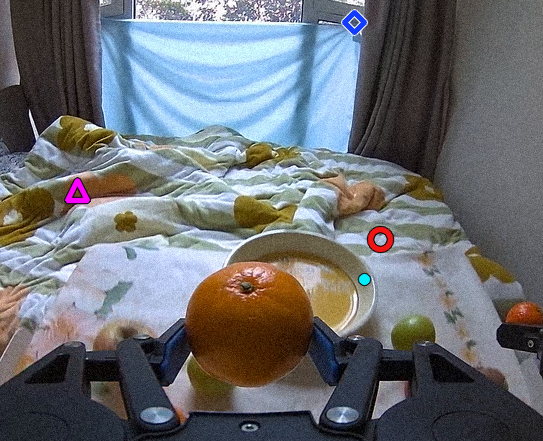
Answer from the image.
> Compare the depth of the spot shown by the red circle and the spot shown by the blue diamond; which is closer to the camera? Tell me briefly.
The spot shown by the red circle.
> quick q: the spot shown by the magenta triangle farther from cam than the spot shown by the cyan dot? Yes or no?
yes
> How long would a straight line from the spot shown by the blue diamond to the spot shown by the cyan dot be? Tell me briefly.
Roughly 140.5 cm.
